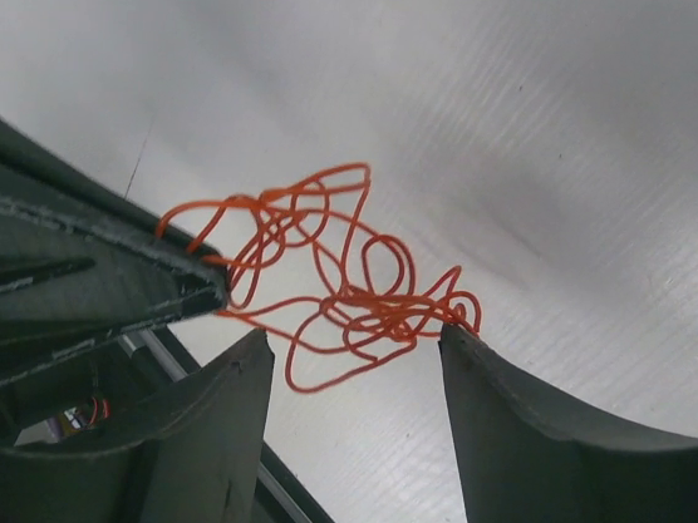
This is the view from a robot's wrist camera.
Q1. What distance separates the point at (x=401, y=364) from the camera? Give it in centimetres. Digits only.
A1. 23.5

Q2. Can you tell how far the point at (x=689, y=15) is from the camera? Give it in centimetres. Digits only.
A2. 15.8

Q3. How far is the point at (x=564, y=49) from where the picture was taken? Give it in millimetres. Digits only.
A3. 178

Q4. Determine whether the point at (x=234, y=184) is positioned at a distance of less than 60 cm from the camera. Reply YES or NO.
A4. YES.

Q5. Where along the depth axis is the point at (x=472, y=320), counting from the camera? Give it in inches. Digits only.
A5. 8.4

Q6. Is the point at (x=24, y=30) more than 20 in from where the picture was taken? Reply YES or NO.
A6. NO.

